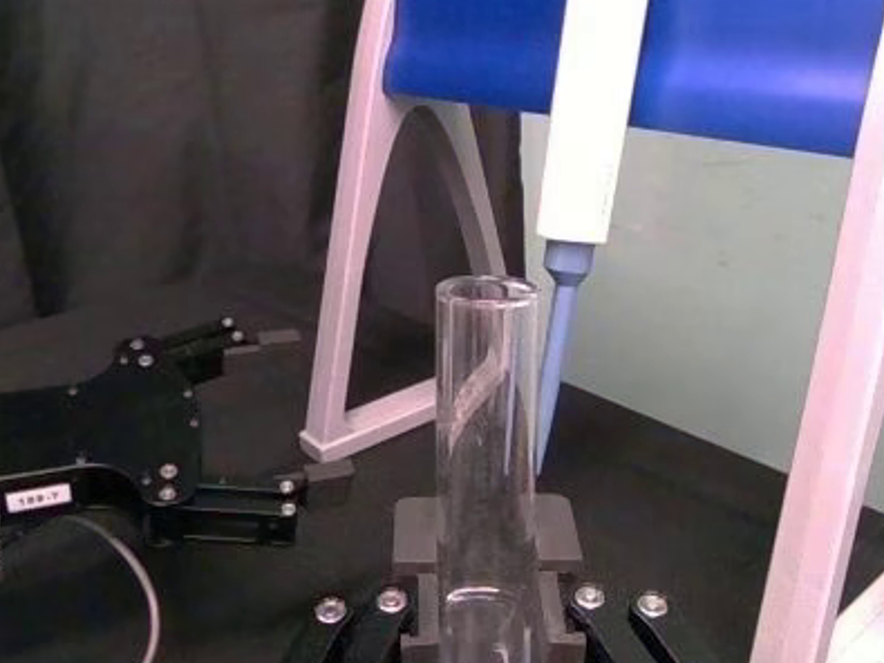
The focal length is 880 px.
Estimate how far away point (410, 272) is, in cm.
95.9
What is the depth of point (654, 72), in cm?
33.5
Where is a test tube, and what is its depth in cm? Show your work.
Location: (488, 567)
Endpoints: (437, 491), (534, 489)
Size in the image = sqrt((534 - 437)^2 + (491 - 489)^2) = 97 px
Real size ≈ 1.6 cm
Depth = focal length * real size / size in the image = 880 * 1.6 / 97 = 14.5 cm
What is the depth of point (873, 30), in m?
0.273
